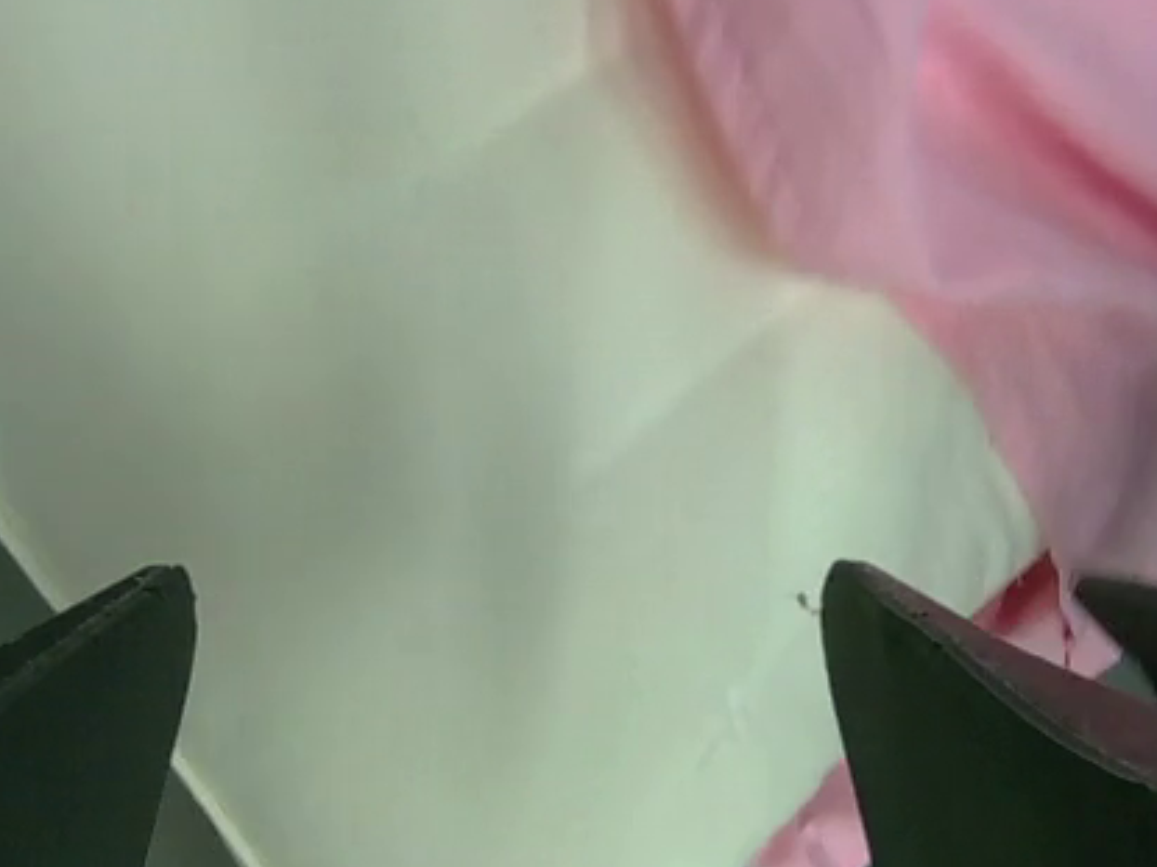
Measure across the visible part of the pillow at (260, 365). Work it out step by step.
True size: about 21.1 cm
Opposite edges: (9, 546), (668, 72)
Apparent size = sqrt((668 - 9)^2 + (546 - 72)^2) = 812 px
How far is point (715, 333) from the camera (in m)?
0.322
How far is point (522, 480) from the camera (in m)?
0.297
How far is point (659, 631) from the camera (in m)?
0.325
